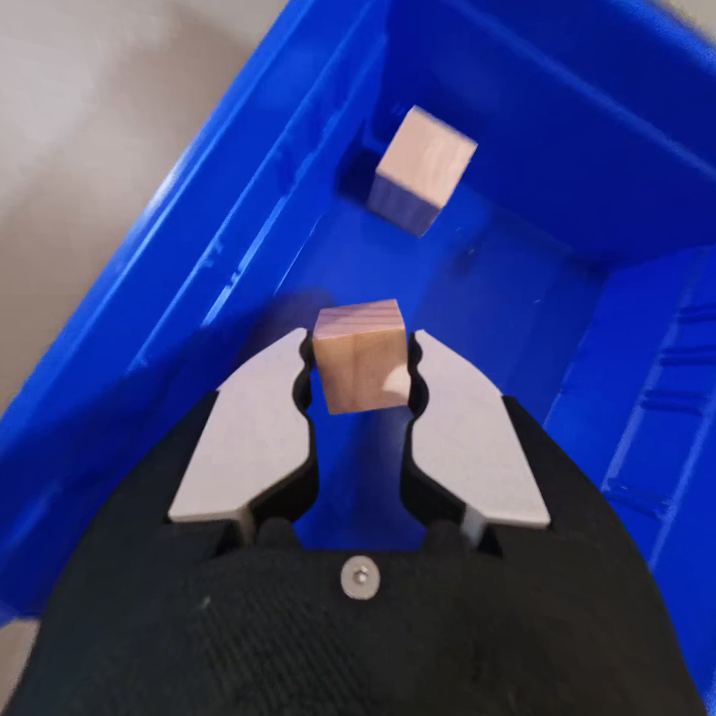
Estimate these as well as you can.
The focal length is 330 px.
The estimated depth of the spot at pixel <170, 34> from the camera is 0.192 meters.
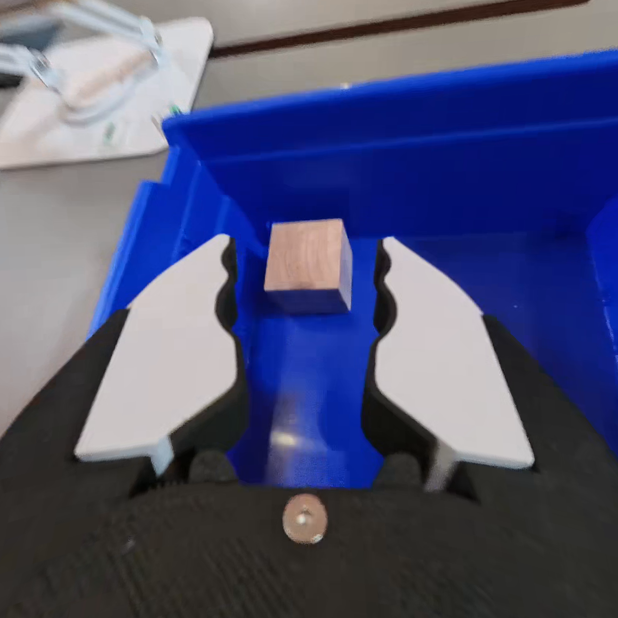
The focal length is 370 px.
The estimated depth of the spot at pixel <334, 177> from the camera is 0.177 meters.
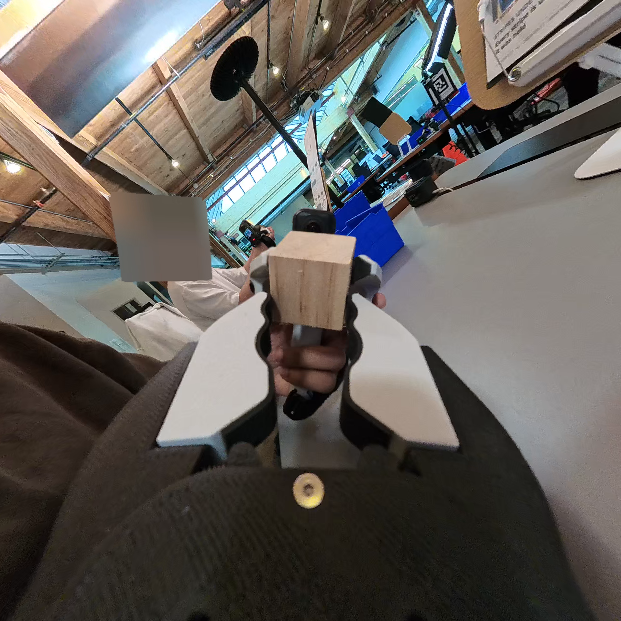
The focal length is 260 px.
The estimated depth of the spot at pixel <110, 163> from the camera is 3.469 meters.
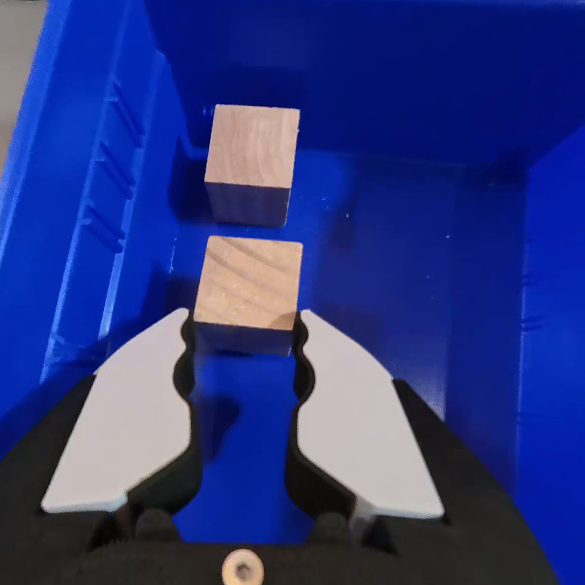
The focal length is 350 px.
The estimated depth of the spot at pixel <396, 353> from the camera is 0.182 meters.
